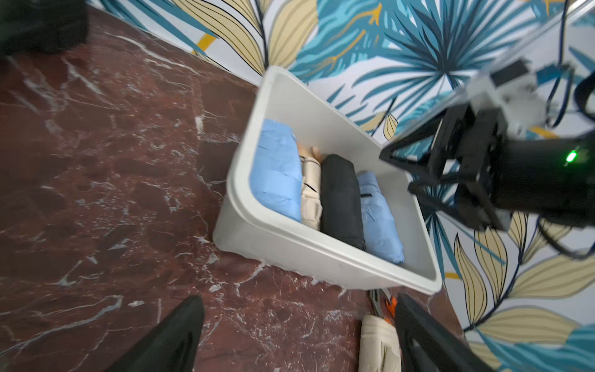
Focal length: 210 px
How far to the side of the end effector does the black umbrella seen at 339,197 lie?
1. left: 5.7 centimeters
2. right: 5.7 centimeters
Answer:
2
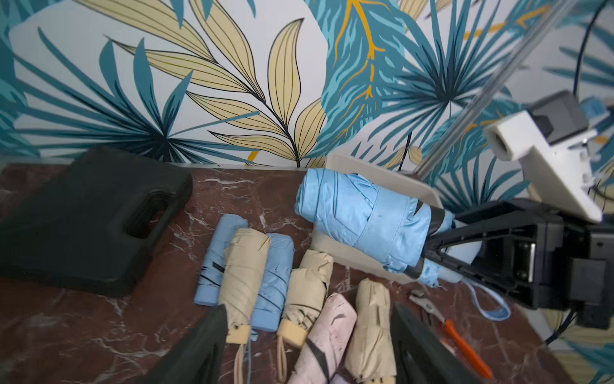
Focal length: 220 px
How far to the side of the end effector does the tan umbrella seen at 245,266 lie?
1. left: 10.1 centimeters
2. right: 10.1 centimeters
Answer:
1
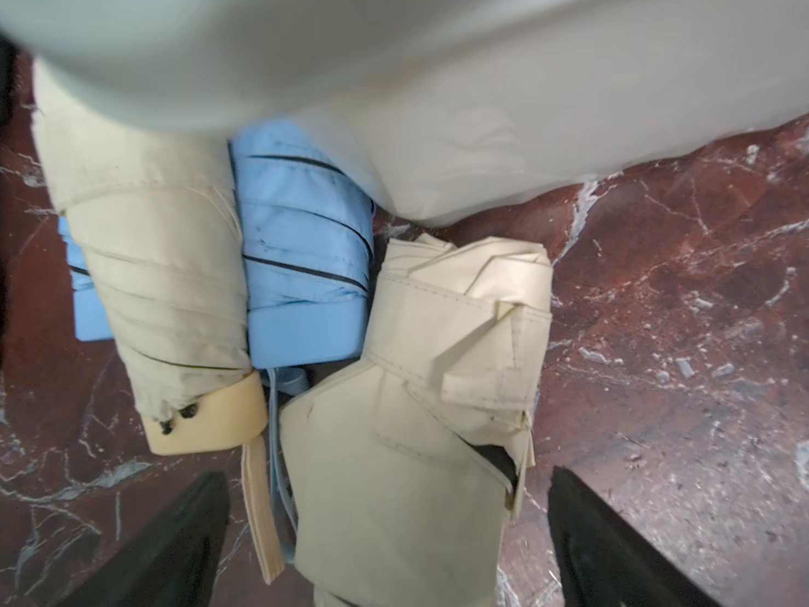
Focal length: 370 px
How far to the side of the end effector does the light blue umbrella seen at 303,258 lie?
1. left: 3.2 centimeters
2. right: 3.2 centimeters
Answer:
1
